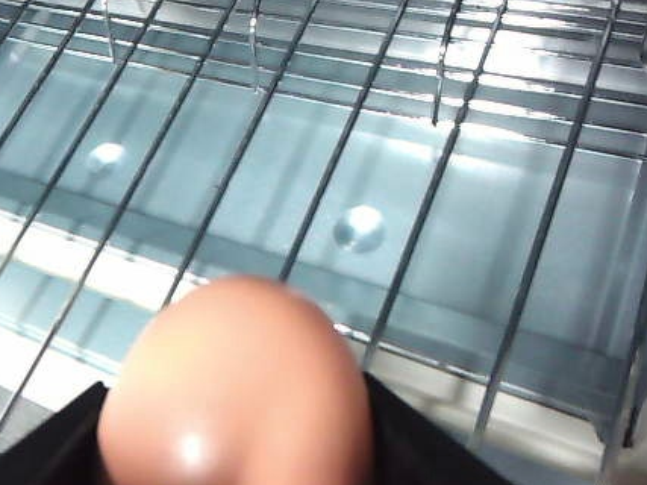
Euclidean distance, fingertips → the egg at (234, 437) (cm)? About 3.8 cm.
